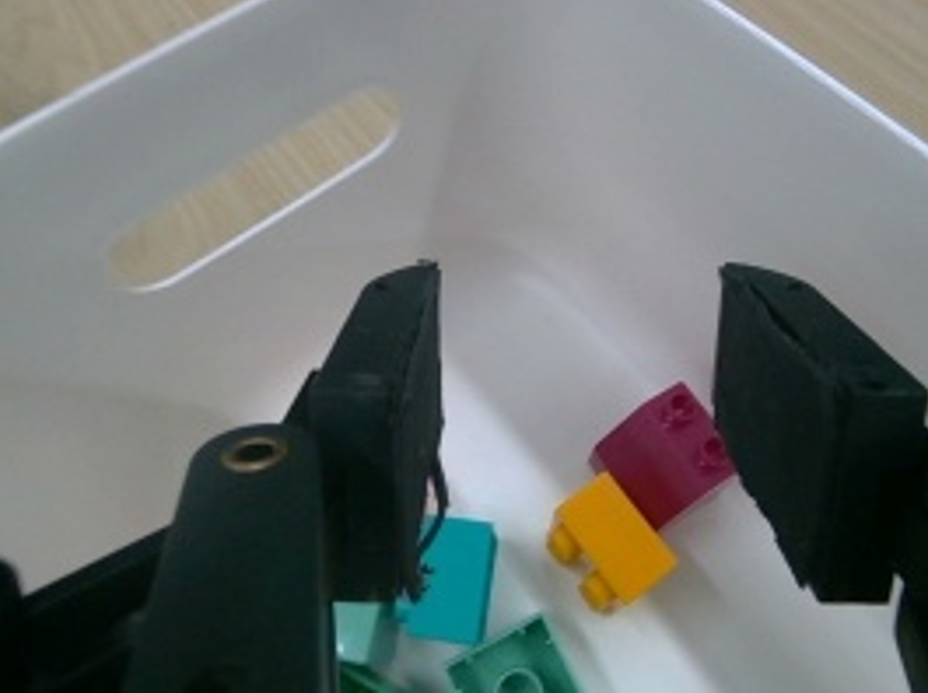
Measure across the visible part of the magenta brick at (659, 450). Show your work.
Physical span ~ 3.1 cm
Edges: (632, 416), (701, 500)
Span in pixels = sqrt((701 - 632)**2 + (500 - 416)**2) = 109 px
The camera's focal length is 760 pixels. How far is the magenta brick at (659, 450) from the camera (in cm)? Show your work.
Depth = focal length * physical span / span in pixels = 760 * 3.1 / 109 = 21.6 cm
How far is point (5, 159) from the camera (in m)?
0.14
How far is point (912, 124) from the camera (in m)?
0.32
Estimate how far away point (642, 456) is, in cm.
22.7
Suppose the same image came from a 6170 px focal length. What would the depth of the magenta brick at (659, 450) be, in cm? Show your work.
Depth = focal length * physical span / span in pixels = 6170 * 3.1 / 109 = 175.5 cm
